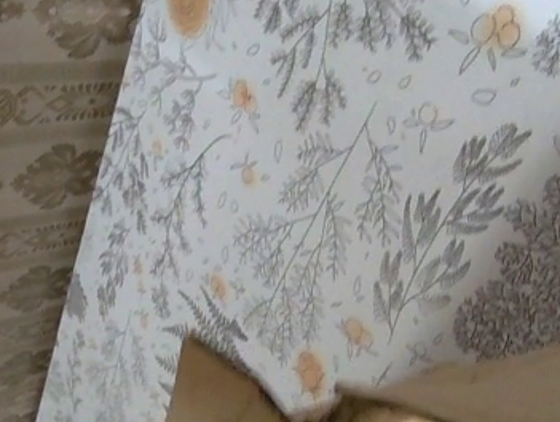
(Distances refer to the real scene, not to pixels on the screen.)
Point x=117, y=370 and point x=321, y=139 sit about 314 mm from each other.
Point x=321, y=139 sits 288 mm from the camera.
The vector from point x=362, y=333 to point x=474, y=139 has a length of 107 mm.
Point x=117, y=370 is at a depth of 507 mm.
As for point x=362, y=333 and point x=474, y=139, the farther away is point x=362, y=333.
Point x=308, y=278 is at a depth of 312 mm.
From where the picture was taken, point x=399, y=254 is about 267 mm away.
Point x=96, y=67 sits 413 mm from the camera.
